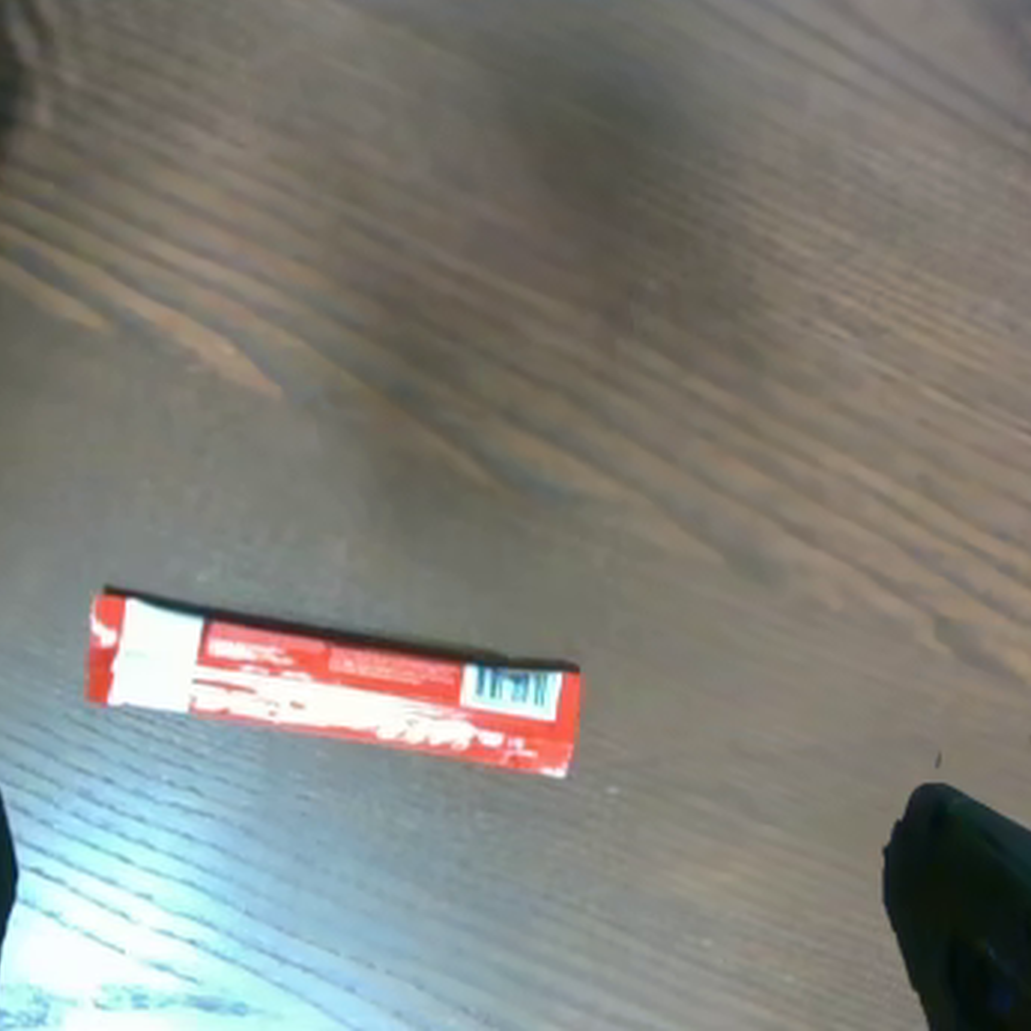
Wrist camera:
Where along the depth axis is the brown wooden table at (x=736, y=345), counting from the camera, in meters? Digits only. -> 0.350
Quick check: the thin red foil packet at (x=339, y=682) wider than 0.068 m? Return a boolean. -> False
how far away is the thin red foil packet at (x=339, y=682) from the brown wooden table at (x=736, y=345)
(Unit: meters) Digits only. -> 0.184
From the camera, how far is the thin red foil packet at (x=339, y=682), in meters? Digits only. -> 0.316
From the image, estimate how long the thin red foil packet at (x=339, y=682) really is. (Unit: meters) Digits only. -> 0.160
